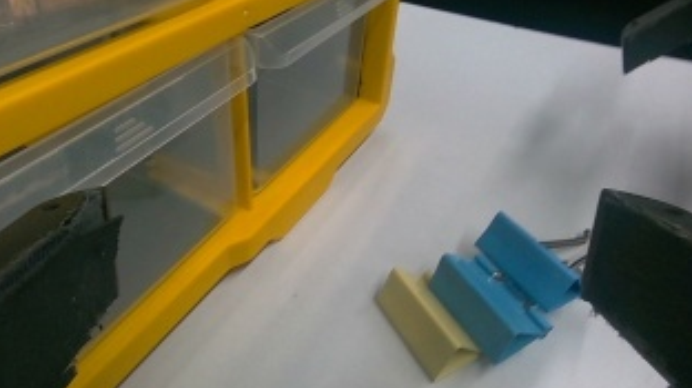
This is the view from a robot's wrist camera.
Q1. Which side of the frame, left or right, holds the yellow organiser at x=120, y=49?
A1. left

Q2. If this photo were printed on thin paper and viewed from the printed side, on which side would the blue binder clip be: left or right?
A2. right

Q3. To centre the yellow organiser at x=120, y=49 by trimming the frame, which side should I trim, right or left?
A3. right

